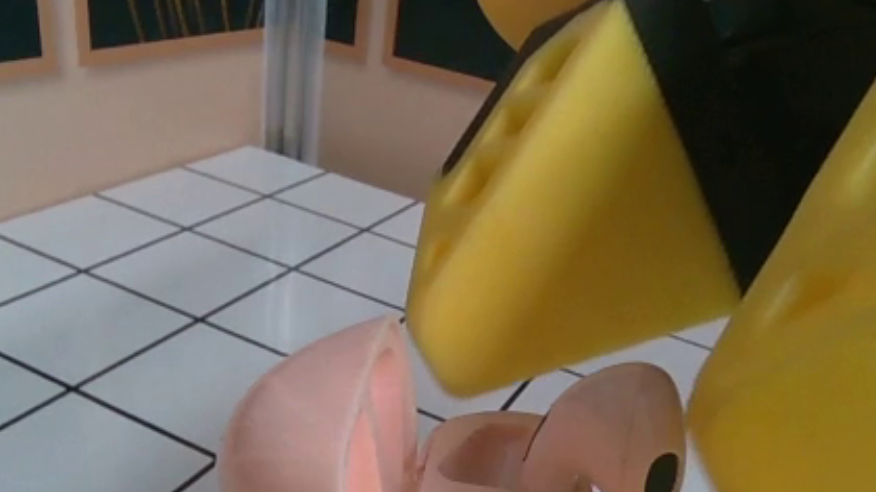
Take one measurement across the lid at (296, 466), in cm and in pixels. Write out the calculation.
True span ~ 2.0 cm
Edge pixels: (222, 456), (410, 483)
Apparent span = sqrt((410 - 222)**2 + (483 - 456)**2) = 190 px
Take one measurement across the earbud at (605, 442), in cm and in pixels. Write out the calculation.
True span ~ 1.5 cm
Edge pixels: (598, 489), (618, 365)
Apparent span = sqrt((618 - 598)**2 + (489 - 365)**2) = 126 px
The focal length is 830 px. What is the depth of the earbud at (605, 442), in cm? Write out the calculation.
Distance from the camera = focal length * true span / apparent span = 830 * 1.5 / 126 = 9.9 cm
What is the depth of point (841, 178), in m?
0.068
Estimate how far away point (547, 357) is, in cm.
12.2
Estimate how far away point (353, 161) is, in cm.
85.4
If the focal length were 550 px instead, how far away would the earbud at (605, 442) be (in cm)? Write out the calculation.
Distance from the camera = focal length * true span / apparent span = 550 * 1.5 / 126 = 6.5 cm
